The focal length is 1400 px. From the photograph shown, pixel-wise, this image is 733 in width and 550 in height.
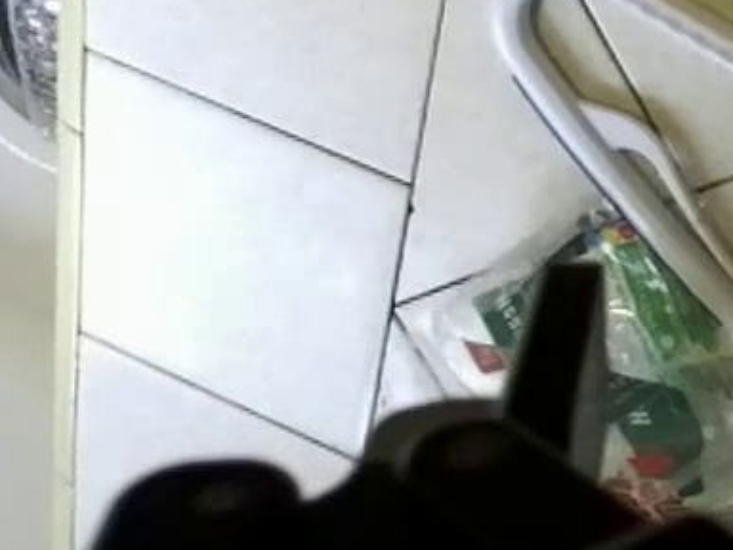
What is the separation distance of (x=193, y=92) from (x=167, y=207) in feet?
0.14

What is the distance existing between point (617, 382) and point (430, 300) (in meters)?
0.06

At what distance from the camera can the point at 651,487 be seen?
37.9 centimetres

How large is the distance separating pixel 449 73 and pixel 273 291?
0.343ft

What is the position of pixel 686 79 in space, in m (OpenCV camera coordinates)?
(0.076, -0.047, 0.332)

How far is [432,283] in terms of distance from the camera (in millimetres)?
409

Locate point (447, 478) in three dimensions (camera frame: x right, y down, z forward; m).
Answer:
(0.007, 0.016, 0.115)

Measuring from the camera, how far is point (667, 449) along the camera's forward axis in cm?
37.6

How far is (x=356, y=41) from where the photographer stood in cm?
37.9

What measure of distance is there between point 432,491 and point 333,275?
12.35 inches

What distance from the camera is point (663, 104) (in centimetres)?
33.9

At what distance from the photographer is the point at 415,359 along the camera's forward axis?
42.7 cm

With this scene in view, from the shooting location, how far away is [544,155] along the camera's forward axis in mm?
364

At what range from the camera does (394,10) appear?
367mm

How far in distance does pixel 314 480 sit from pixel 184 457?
0.167 feet

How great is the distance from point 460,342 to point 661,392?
0.06m

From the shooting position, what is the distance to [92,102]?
1.455 ft

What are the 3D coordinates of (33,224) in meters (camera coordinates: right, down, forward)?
(-0.155, -0.026, 0.737)
